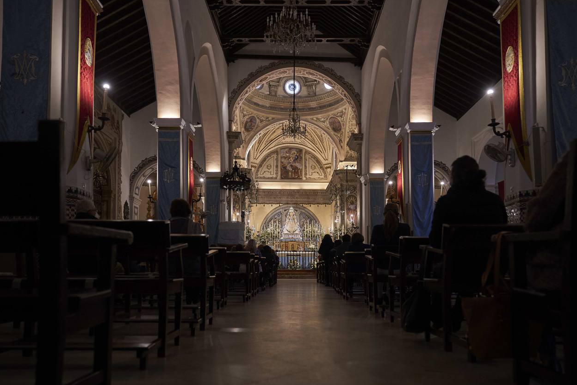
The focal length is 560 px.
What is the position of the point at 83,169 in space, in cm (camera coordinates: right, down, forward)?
(-219, -25, 601)

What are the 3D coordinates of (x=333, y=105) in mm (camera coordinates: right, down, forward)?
(1768, -3434, 21952)

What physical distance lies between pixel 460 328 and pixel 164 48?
7.09 metres

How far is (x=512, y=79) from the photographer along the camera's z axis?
5876 mm

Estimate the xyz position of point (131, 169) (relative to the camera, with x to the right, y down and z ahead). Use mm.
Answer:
(-4366, -639, 15620)

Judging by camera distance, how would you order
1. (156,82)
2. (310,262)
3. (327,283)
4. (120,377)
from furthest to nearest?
(310,262), (327,283), (156,82), (120,377)

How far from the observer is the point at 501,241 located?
2613mm

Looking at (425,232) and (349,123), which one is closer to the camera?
(425,232)

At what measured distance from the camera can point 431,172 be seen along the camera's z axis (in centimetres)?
998

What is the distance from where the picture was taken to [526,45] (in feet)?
18.2

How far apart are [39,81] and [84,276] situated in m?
2.08

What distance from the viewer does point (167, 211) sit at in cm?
939

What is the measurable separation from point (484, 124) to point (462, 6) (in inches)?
161

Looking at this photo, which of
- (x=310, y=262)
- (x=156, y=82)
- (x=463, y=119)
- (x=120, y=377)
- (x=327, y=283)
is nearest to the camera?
(x=120, y=377)

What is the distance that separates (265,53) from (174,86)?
6997 millimetres

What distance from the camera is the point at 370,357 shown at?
120 inches

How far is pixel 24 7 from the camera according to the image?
519cm

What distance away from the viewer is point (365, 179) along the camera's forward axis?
50.8 feet

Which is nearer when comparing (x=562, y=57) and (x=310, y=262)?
(x=562, y=57)

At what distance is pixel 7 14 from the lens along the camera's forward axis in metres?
5.18

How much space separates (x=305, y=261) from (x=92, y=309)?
19485mm

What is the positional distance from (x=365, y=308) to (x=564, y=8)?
3.78 m
